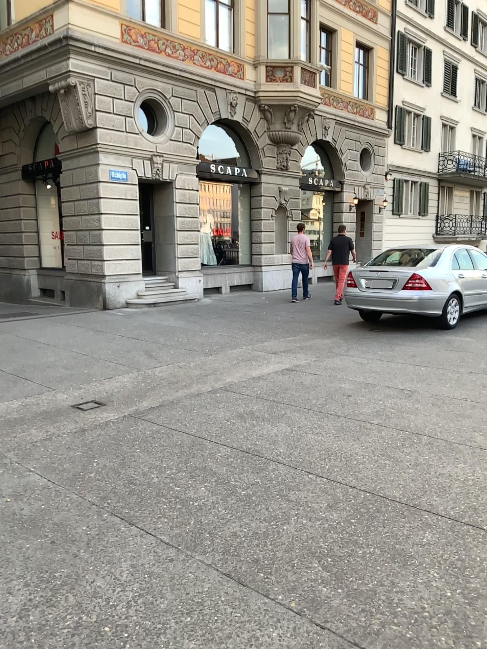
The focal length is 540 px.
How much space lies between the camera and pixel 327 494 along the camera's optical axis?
10.3 feet

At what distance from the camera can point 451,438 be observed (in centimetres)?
394

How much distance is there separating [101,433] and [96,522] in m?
1.39

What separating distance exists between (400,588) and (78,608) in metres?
1.34

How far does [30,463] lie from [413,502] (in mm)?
2489

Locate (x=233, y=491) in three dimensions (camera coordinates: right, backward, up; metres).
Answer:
(-0.07, -3.20, -1.00)

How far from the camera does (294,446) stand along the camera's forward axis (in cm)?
392

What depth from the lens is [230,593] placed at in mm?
2279

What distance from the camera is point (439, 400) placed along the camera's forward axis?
4.83 metres

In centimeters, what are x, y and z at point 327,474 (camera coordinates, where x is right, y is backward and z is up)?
(52, -343, -96)

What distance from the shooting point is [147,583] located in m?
2.36

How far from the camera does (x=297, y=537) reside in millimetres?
2693

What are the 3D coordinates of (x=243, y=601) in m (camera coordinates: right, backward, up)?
(0.00, -2.23, -1.15)

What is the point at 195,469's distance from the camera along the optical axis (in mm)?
3539

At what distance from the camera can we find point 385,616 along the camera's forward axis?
6.97 ft
